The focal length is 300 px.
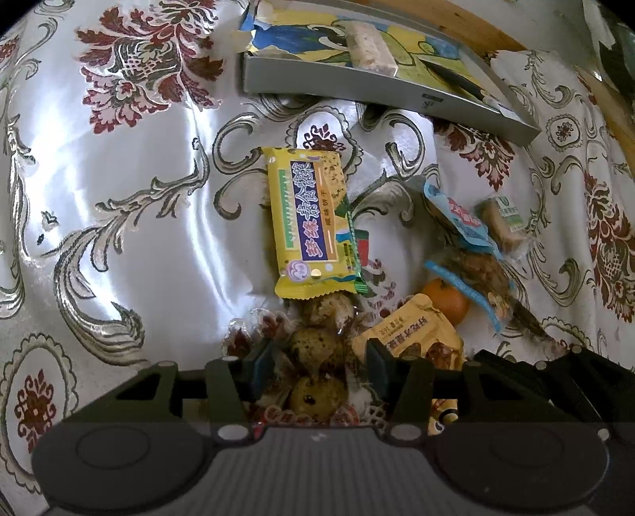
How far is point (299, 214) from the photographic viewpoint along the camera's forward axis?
0.18 meters

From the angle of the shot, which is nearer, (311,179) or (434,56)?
(311,179)

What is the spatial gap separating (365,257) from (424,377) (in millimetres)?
127

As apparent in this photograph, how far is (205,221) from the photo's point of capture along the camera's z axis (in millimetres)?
169

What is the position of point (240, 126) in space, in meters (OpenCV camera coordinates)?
(-0.068, -0.127, 0.223)

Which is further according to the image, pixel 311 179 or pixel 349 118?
pixel 349 118

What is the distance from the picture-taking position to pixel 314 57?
250 mm

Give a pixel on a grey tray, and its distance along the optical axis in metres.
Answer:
(357, 91), 0.220 metres

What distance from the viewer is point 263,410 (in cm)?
13.4

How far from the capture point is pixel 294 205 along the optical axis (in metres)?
0.18

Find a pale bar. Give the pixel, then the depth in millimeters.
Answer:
(369, 50), 231 millimeters

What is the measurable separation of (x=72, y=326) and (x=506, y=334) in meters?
0.27

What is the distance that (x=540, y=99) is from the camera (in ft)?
0.98

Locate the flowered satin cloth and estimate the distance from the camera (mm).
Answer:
(119, 199), 146 mm

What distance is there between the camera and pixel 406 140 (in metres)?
0.23

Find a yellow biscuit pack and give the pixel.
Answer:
(310, 226)

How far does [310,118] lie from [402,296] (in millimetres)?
161

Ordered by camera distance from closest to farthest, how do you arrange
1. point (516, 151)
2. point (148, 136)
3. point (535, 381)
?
point (535, 381)
point (148, 136)
point (516, 151)

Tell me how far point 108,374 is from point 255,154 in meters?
0.18

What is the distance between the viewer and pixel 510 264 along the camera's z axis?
23.9 centimetres

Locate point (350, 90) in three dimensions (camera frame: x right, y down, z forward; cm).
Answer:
(2.6, -16.0, 21.8)
